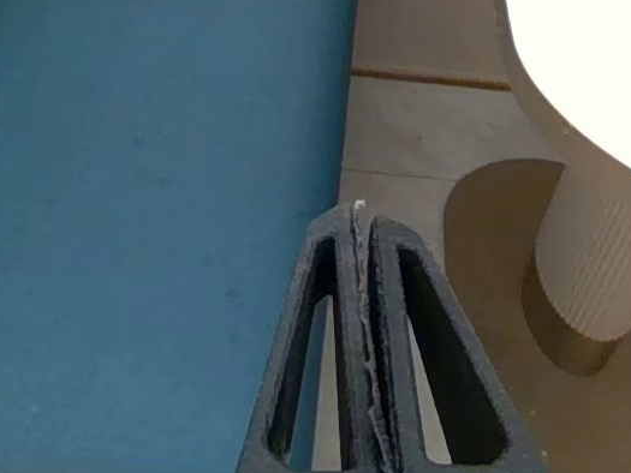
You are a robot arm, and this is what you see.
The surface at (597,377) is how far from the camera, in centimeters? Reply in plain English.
Looking through the camera, the surface at (597,377) is about 115.4 centimeters away.
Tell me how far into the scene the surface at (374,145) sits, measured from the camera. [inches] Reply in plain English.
The distance from the camera to the surface at (374,145) is 59.3 inches.
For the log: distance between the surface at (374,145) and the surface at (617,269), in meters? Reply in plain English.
Measured in 3D, the distance from the surface at (374,145) to the surface at (617,269) is 0.598 meters.
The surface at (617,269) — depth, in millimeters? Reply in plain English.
The range from the camera to the surface at (617,269) is 1024 millimeters.
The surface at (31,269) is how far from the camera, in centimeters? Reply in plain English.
The surface at (31,269) has a depth from the camera of 66.4 centimeters.
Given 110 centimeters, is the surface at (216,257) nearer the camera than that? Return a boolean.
True
